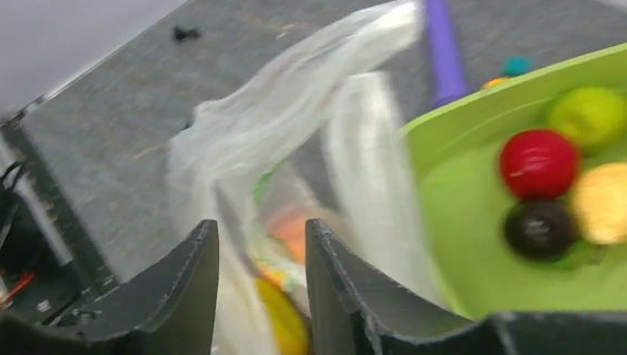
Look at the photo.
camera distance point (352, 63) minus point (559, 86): -305 mm
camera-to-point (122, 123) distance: 650 mm
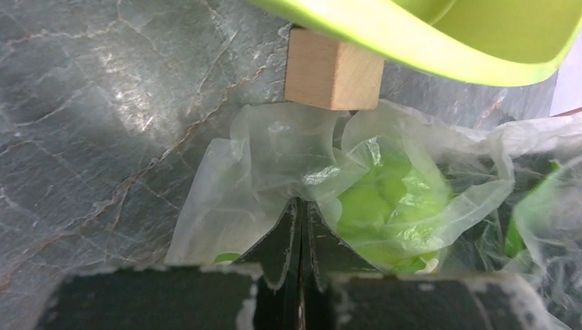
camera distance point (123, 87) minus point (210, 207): -32 mm
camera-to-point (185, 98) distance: 121 mm
